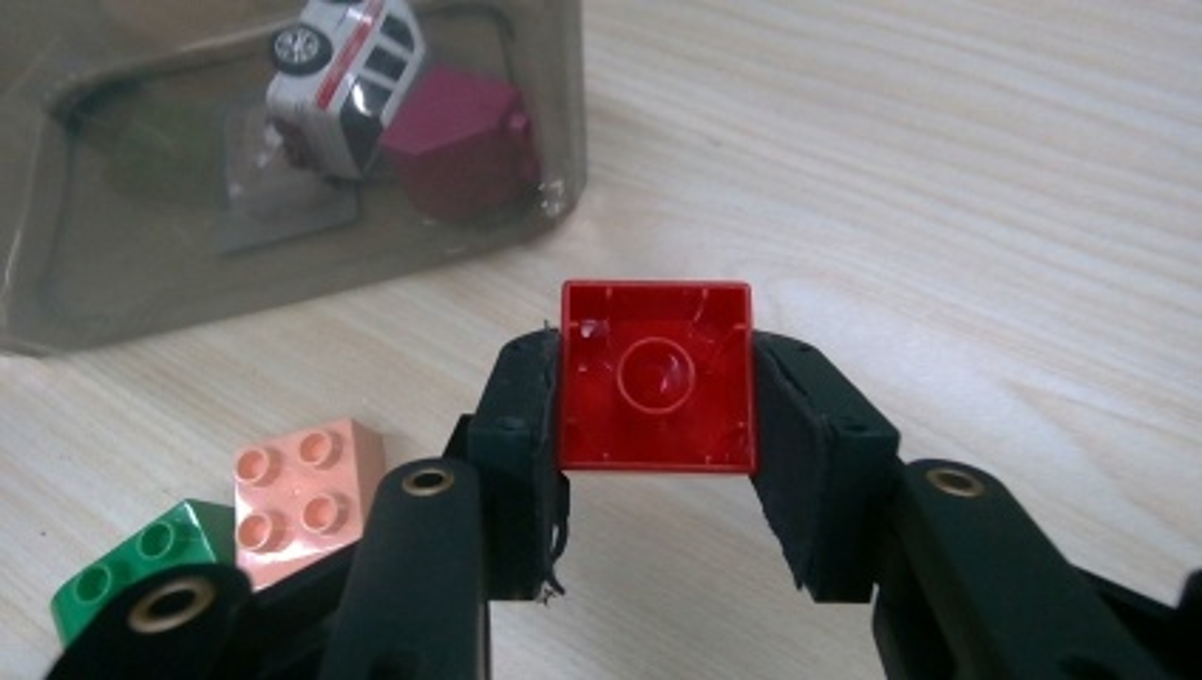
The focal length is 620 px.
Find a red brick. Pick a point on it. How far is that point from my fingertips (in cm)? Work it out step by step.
Where the fingertips would meet: at (648, 375), depth: about 11.2 cm
Red brick: at (656, 375), depth: about 10.0 cm
Ahead = object depth - fingertip depth = 10.0 - 11.2 = -1.2 cm
Right of the fingertips: about 0.0 cm
Down from the fingertips: about -0.1 cm
Total distance = sqrt(ahead^2 + right^2 + down^2) = sqrt((-1.2)^2 + 0.0^2 + (-0.1)^2) = 1.2 cm
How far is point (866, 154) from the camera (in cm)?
19.9
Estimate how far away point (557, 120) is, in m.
0.19
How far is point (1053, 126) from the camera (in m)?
0.20
